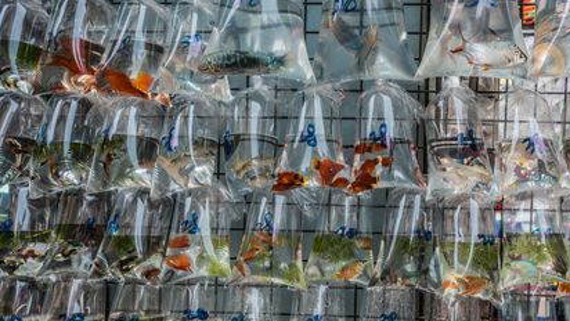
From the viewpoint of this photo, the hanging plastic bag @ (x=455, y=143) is 1.99 m away.
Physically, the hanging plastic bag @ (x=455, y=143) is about 0.23 m in length.
